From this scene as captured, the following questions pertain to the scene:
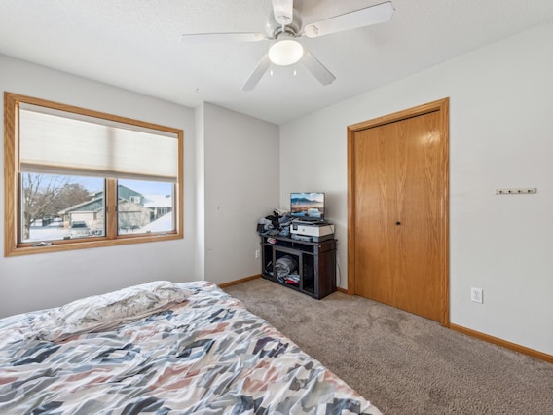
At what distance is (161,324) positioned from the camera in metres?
1.35

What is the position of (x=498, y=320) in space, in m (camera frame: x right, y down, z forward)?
(1.87, 0.95, 1.90)

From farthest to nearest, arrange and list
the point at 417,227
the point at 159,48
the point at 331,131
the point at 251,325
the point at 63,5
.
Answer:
the point at 331,131 > the point at 417,227 > the point at 159,48 > the point at 63,5 > the point at 251,325

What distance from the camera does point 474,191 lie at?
2027 mm

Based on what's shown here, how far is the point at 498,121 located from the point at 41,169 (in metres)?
4.17

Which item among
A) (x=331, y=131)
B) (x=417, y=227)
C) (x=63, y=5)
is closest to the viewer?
(x=63, y=5)

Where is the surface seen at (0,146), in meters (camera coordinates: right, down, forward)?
(-2.44, -0.54, 2.17)

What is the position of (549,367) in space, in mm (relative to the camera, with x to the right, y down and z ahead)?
(1969, 1153, 1615)

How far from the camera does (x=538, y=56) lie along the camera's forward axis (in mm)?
1719

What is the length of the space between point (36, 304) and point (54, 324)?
4.96 feet

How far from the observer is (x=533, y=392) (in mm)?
1417

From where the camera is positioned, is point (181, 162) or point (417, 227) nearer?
point (417, 227)

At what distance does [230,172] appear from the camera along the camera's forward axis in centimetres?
342

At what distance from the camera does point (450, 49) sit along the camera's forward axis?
1995 mm

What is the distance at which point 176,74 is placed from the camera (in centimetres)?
246

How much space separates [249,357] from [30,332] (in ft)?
3.67

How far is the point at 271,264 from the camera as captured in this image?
11.9 feet

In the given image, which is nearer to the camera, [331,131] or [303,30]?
[303,30]

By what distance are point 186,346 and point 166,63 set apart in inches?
94.5

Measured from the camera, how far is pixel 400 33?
5.94 ft

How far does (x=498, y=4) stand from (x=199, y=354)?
2.81 meters

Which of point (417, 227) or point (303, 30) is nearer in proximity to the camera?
point (303, 30)

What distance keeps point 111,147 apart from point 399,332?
3569 mm
